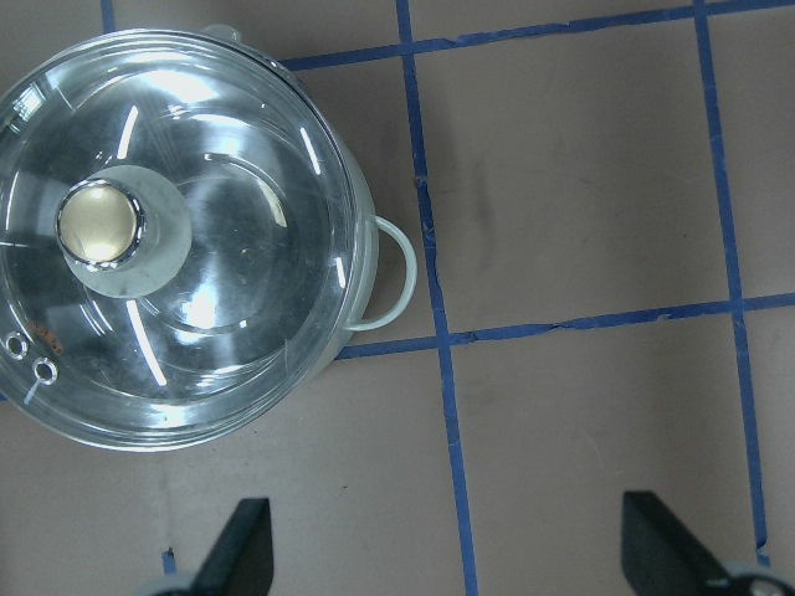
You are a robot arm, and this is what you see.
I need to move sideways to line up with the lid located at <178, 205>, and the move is 12.9 centimetres to the left.
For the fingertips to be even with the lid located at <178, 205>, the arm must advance 15.4 centimetres.
